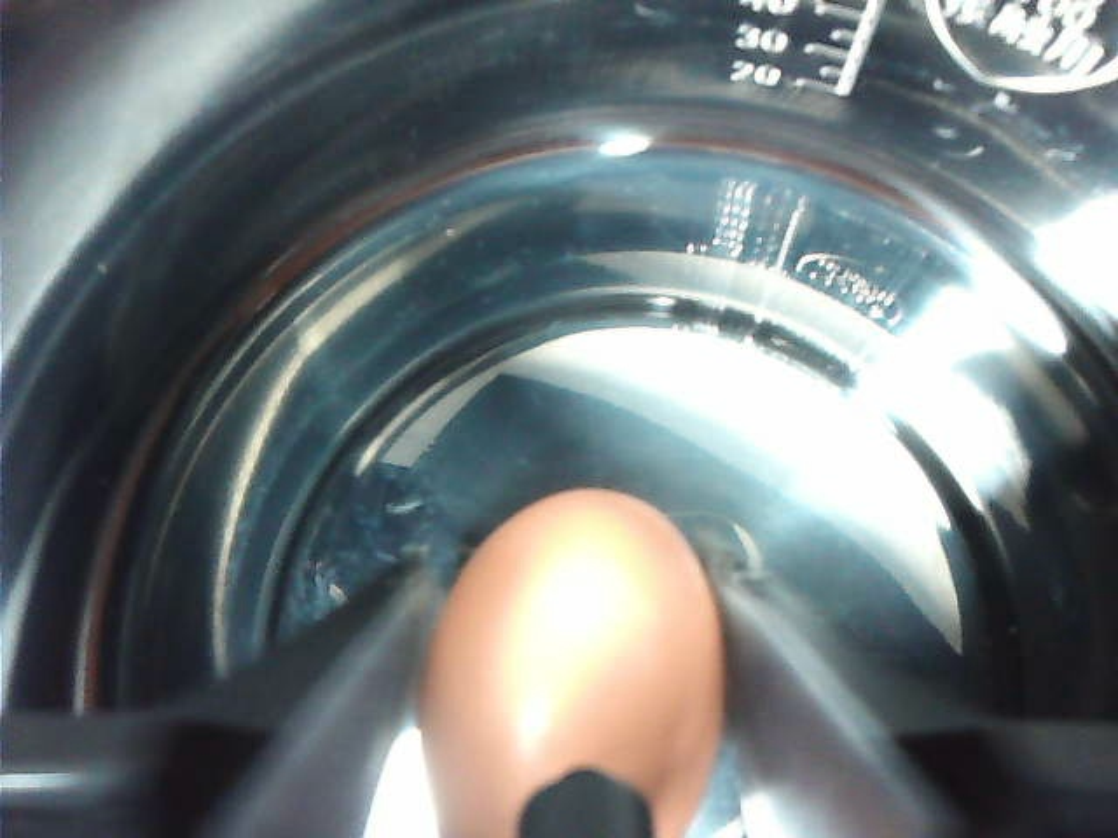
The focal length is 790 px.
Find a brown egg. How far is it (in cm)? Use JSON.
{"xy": [577, 659], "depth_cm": 9.2}
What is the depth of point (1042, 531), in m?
0.148
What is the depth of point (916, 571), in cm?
16.2
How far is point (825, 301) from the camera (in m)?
0.159
